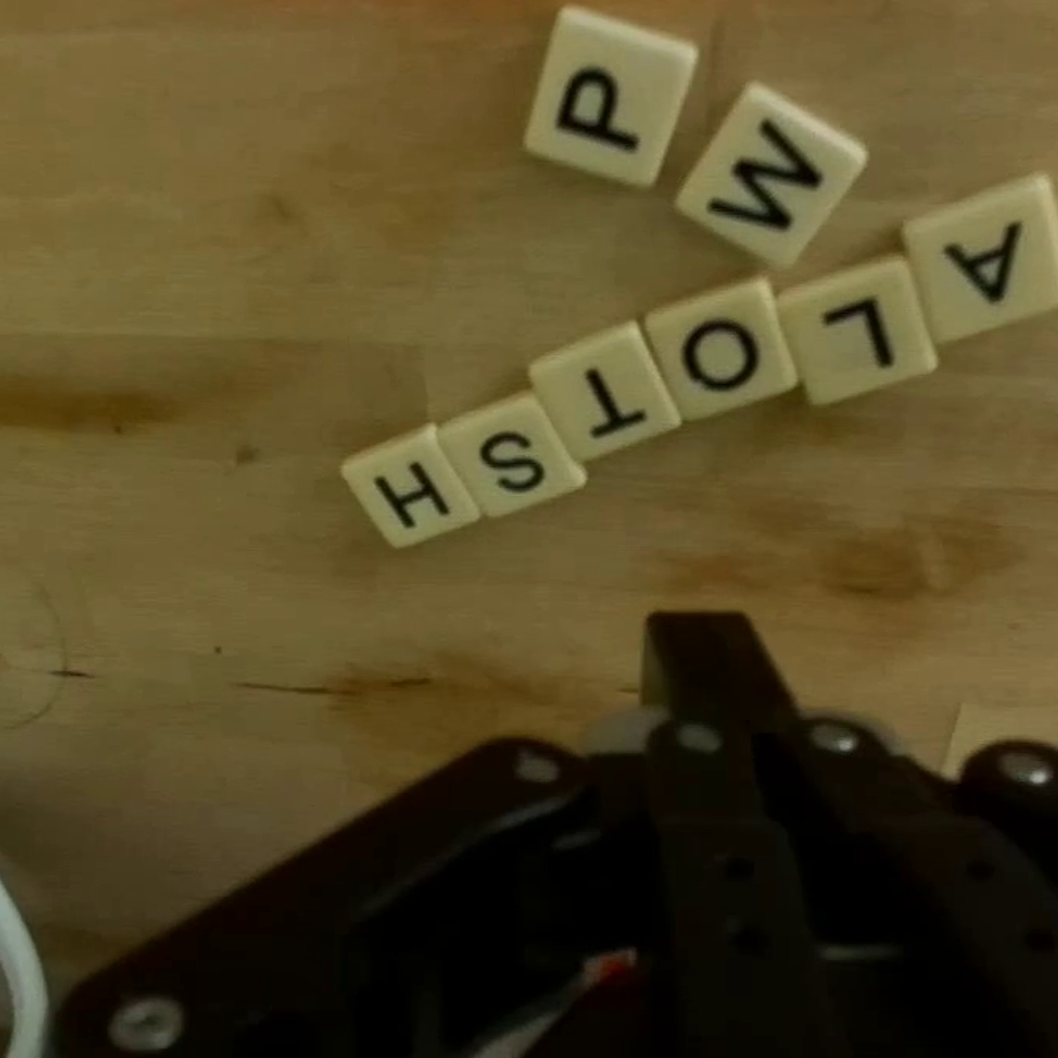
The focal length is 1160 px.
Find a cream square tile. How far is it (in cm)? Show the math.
Location: (779, 168)
Endpoints: (712, 140), (828, 214)
Apparent size = sqrt((828 - 712)^2 + (214 - 140)^2) = 138 px
True size: about 1.9 cm
Depth = focal length * true size / apparent size = 1160 * 1.9 / 138 = 16.0 cm
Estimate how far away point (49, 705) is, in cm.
25.1
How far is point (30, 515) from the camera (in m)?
0.218
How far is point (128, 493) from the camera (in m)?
0.211
